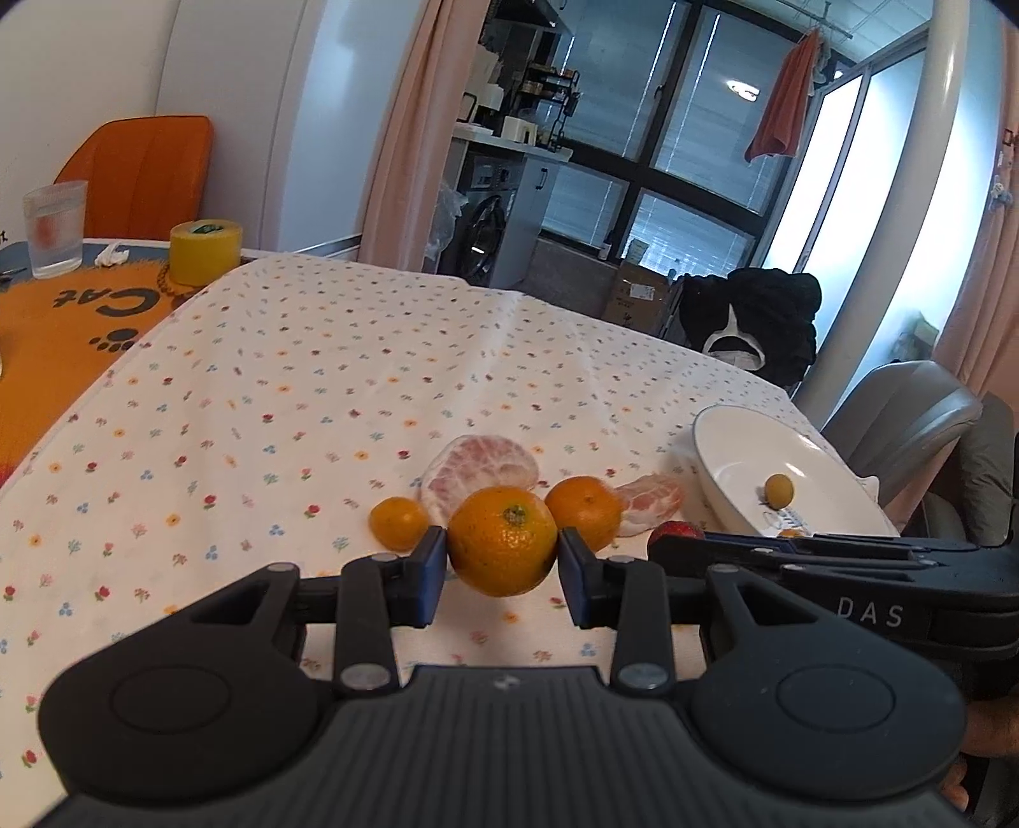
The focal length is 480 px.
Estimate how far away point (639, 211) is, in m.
2.560
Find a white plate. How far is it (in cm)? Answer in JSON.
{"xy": [744, 446], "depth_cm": 37.0}
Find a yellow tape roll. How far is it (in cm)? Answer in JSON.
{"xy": [207, 245], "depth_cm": 36.5}
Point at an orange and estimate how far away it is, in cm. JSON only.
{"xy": [500, 530], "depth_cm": 14.1}
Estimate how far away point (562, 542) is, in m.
0.142
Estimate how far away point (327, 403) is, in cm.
28.8
